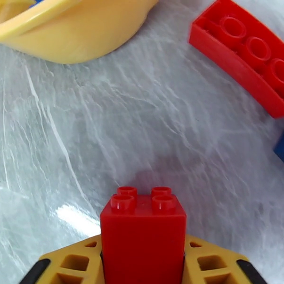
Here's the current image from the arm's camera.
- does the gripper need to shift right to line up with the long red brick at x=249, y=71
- yes
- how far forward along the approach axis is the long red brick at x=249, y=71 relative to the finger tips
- About 1.0 in along the axis.
